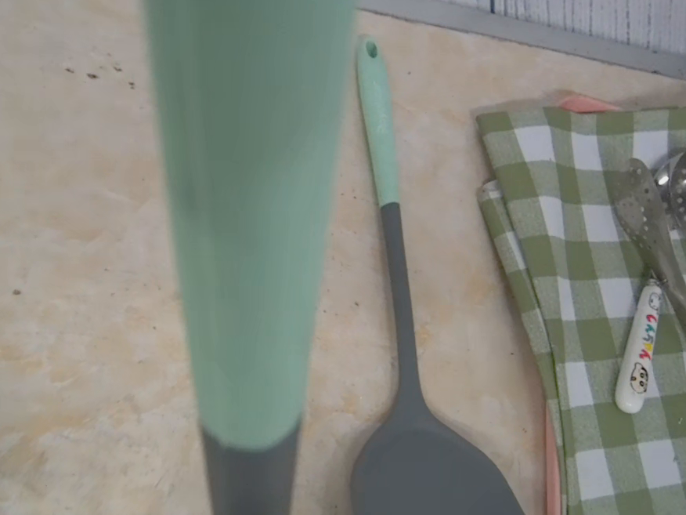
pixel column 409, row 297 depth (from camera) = 308 millimeters
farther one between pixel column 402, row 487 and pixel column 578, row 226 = Pixel column 578, row 226
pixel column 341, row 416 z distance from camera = 282 millimeters
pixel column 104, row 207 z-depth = 269 millimeters
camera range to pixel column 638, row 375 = 341 millimeters
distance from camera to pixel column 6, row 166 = 256 millimeters
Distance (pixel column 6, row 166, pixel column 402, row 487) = 258 millimeters
